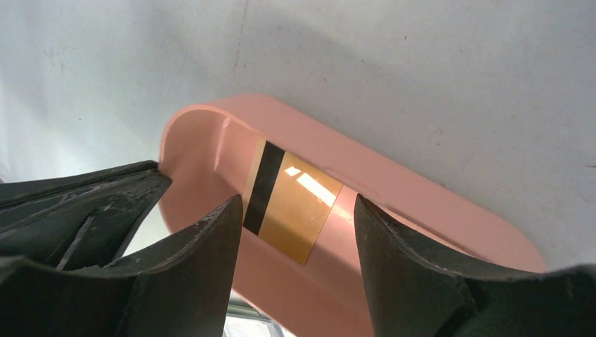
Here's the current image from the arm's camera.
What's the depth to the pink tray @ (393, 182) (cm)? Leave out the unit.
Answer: 12.3
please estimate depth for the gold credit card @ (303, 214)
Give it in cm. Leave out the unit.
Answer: 17.5
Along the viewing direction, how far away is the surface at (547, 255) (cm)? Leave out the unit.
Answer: 12.5
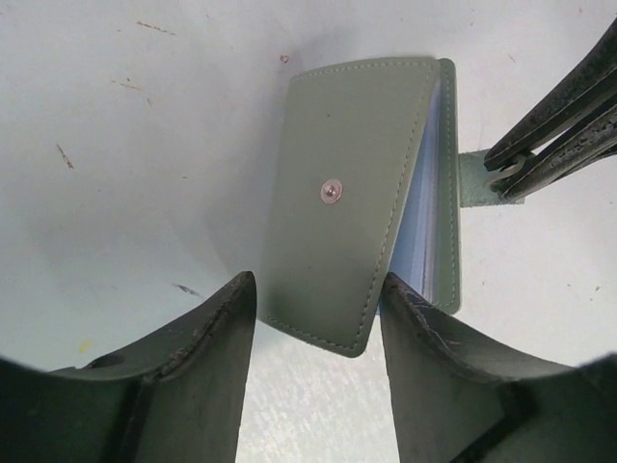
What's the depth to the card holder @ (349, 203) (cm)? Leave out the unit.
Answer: 14.0
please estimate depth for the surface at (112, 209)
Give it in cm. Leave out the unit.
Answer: 16.9
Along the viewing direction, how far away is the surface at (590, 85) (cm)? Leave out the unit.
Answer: 9.3
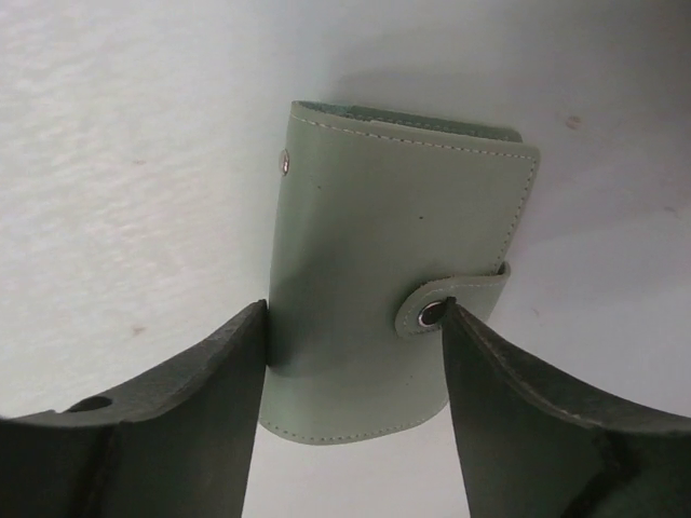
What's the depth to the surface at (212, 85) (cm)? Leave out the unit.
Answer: 12.9
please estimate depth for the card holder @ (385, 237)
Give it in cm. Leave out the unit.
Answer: 13.1
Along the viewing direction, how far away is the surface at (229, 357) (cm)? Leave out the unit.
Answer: 9.9
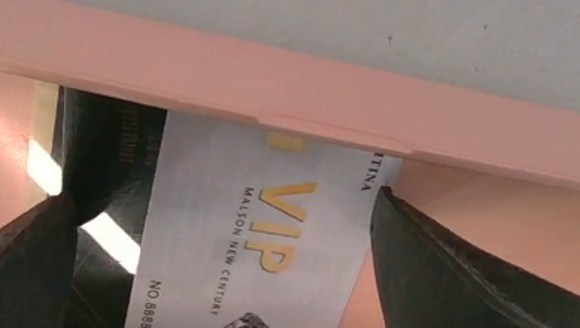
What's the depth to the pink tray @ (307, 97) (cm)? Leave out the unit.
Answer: 10.7
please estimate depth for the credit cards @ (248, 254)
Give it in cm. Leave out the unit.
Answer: 16.0
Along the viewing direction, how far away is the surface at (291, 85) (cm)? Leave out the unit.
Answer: 11.2
